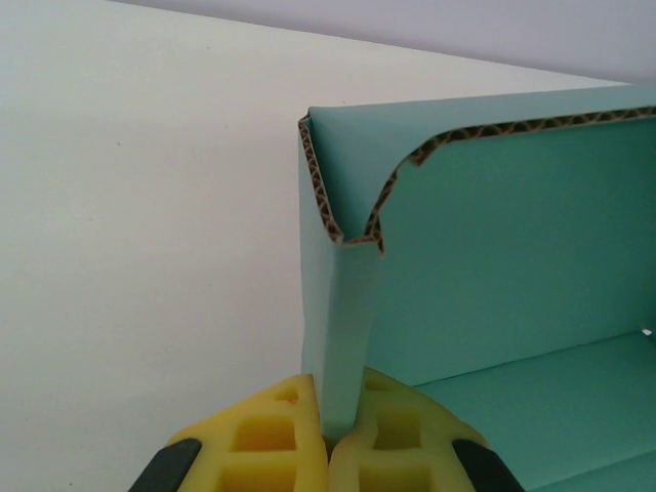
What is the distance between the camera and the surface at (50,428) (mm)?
Around 182 millimetres.

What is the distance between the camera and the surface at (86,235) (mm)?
Around 235 millimetres.

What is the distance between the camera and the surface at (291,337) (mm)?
Around 236 millimetres.

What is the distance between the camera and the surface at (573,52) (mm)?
Around 485 millimetres.

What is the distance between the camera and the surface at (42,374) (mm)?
Around 192 millimetres.

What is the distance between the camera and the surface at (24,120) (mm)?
Around 264 millimetres.

